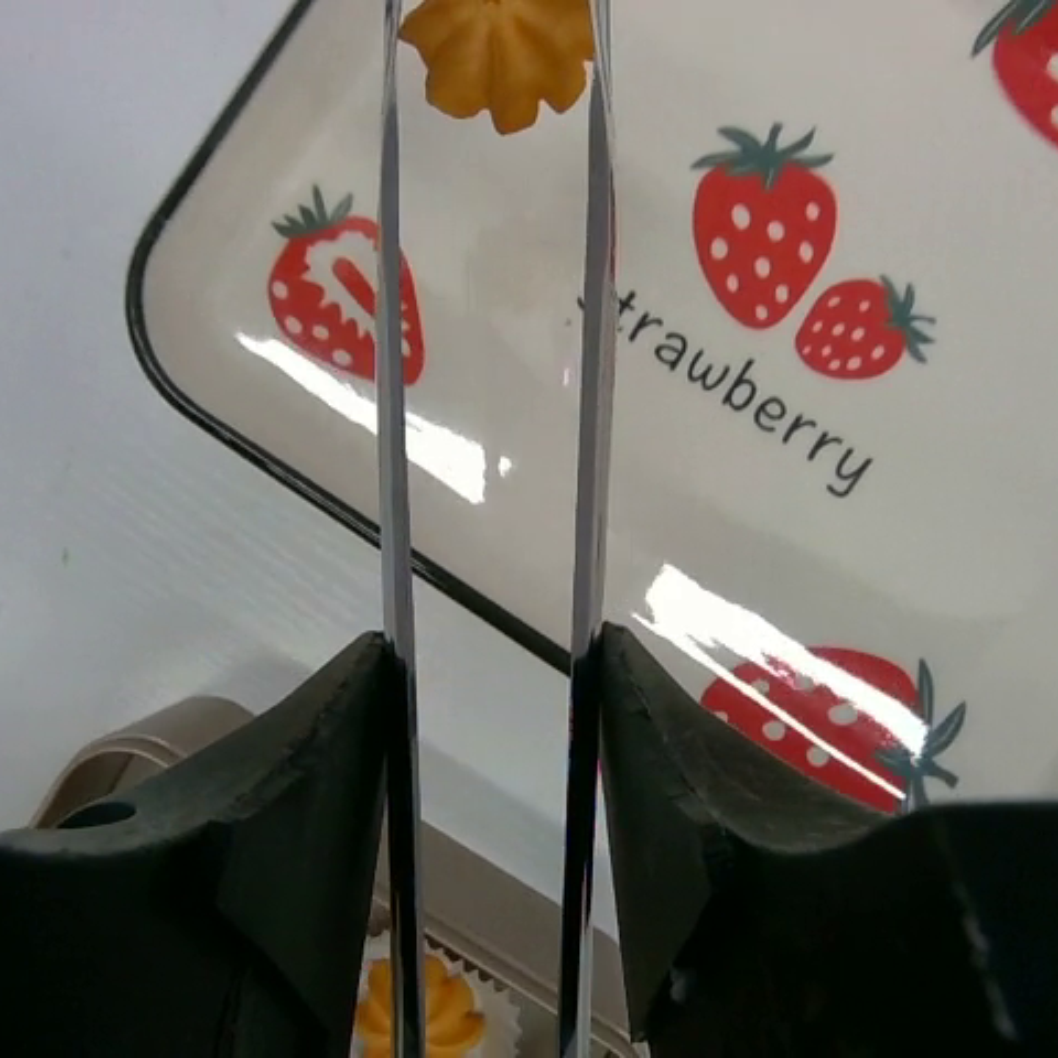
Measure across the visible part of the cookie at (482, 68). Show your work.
Physical span ≈ 3.6 cm
Endpoints: (424, 68), (589, 68)
Span in pixels = 589 − 424 = 165 px
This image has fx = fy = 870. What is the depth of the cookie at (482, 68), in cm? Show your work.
Depth = focal length × physical span / span in pixels = 870 × 3.6 / 165 = 19.0 cm
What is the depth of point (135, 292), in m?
0.269
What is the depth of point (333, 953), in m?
0.095
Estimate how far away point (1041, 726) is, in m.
0.276
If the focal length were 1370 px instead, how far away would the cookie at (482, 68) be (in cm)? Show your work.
Depth = focal length × physical span / span in pixels = 1370 × 3.6 / 165 = 29.9 cm
